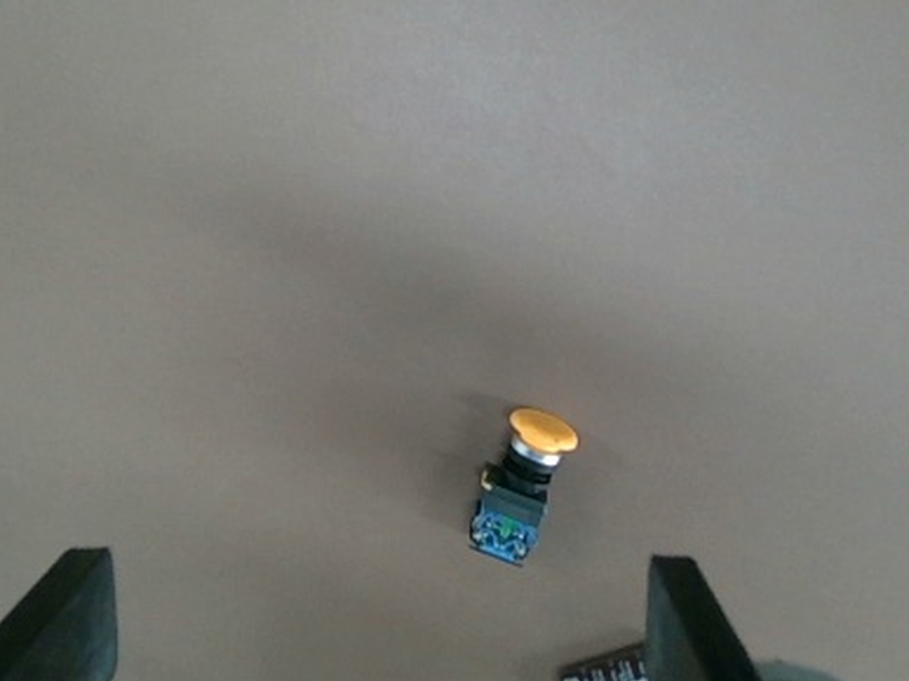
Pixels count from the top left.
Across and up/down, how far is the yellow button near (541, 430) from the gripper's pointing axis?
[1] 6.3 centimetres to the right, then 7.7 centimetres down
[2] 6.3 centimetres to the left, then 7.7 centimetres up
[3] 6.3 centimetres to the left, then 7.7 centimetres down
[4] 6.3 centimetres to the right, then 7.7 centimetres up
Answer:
[1] 6.3 centimetres to the right, then 7.7 centimetres down
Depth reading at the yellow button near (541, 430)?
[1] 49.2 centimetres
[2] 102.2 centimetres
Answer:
[1] 49.2 centimetres
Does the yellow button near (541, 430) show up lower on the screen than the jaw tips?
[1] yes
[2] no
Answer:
[2] no
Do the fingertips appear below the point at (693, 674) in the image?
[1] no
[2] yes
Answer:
[1] no
